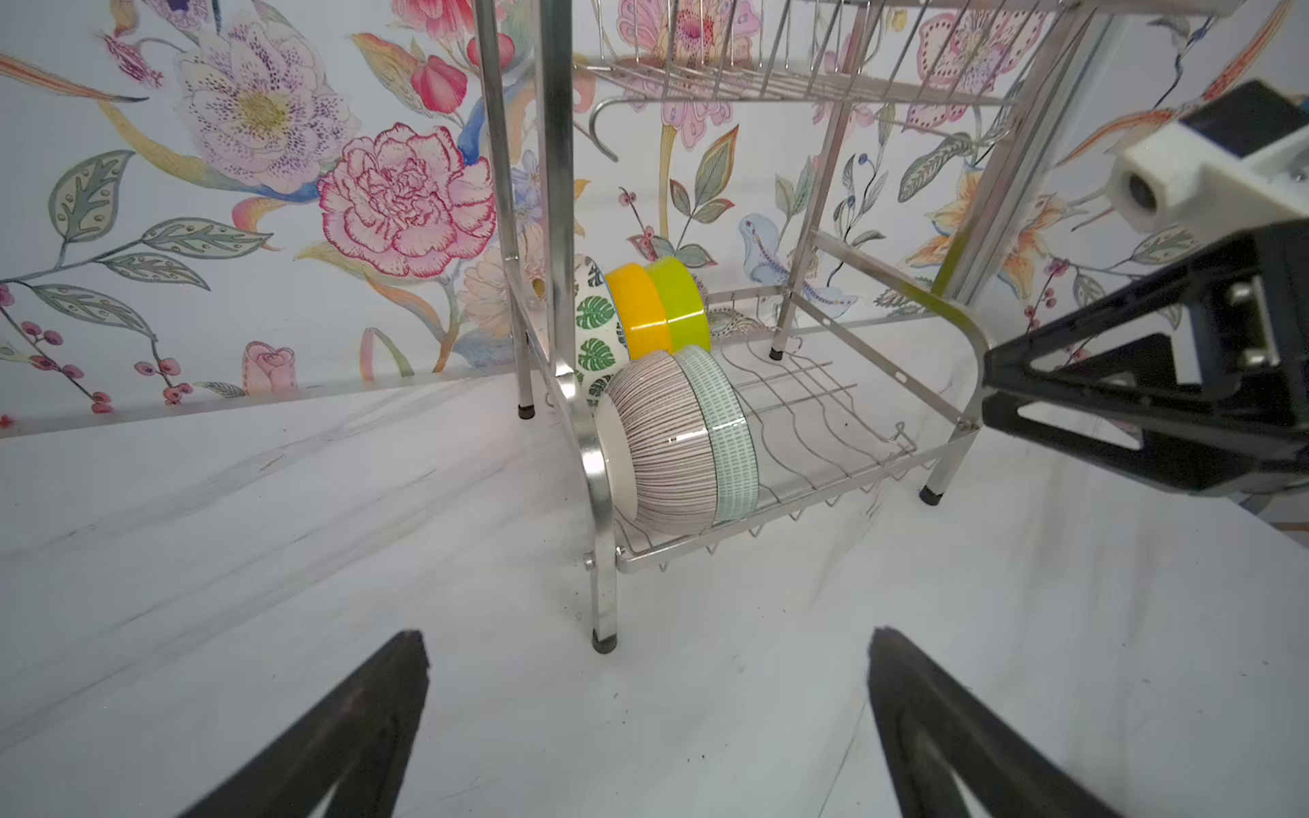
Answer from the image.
how wide would u say the ribbed bowl @ <652, 396> is
Use centimeters. Number only. 4.3
distance the leaf-print bowl @ <602, 353> and the ribbed bowl @ <652, 396>
Use centimeters. Number only. 8.5
Which one is closer up, the ribbed bowl @ <652, 396> or the leaf-print bowl @ <602, 353>? ribbed bowl
